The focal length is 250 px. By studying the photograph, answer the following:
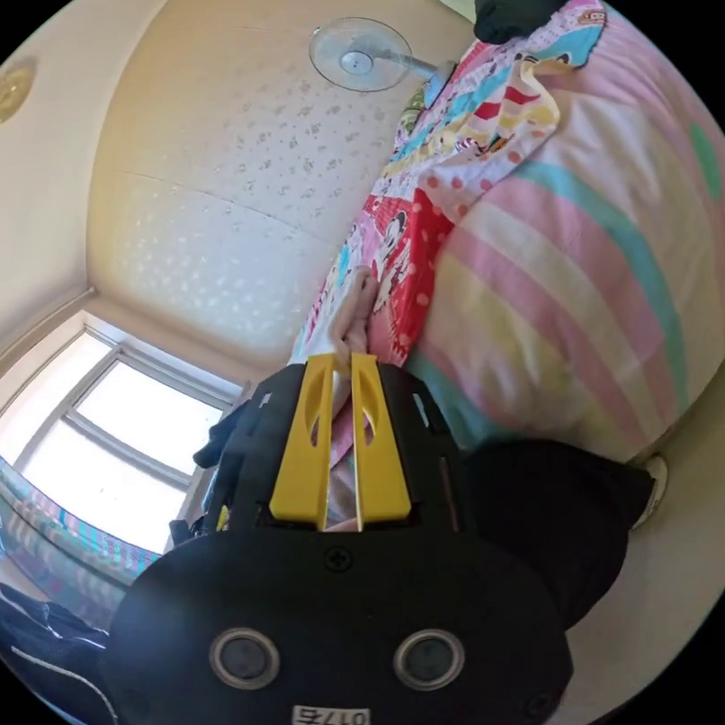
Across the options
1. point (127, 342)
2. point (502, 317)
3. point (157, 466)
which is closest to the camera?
point (502, 317)

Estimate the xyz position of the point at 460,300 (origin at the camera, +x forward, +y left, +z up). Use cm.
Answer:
(15.3, -6.3, 3.9)

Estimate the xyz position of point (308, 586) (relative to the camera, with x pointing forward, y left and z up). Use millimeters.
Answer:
(38, 10, -45)

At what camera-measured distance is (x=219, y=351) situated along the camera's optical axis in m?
2.09

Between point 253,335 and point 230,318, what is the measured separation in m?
0.24

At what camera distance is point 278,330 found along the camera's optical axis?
6.582ft

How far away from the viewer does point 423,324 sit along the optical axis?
168 millimetres

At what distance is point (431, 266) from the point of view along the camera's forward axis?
0.549ft

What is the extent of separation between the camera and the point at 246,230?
1.53 meters

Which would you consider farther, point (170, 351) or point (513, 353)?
point (170, 351)

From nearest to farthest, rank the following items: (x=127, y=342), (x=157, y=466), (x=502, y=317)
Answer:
(x=502, y=317) < (x=157, y=466) < (x=127, y=342)

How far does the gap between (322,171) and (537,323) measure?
1.73 meters

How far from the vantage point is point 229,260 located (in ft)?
5.40

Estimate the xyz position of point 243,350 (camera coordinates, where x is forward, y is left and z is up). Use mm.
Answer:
(2122, 1073, 113)

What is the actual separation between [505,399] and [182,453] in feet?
6.92

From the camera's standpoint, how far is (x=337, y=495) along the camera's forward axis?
247mm

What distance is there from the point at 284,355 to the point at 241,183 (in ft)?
4.60

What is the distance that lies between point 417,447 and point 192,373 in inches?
92.92

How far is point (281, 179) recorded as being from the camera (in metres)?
1.34

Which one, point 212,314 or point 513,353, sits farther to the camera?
point 212,314

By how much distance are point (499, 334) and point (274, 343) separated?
2113mm

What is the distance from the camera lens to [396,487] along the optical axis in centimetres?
6.6

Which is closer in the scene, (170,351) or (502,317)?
(502,317)
